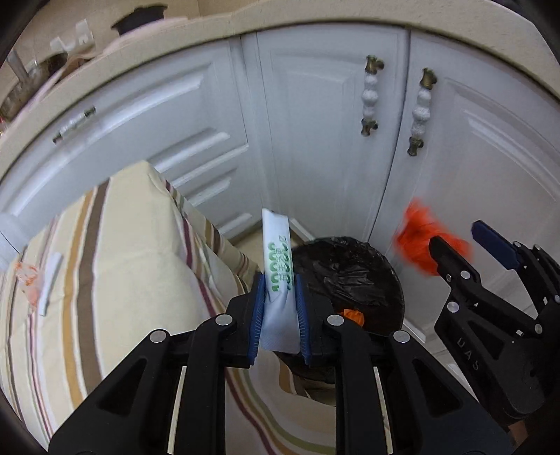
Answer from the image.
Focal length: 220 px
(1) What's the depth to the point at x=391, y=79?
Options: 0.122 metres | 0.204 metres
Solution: 0.204 metres
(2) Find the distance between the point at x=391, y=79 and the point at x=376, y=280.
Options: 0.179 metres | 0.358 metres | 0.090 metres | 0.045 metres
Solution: 0.358 metres
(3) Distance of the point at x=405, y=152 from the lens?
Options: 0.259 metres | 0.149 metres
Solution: 0.259 metres
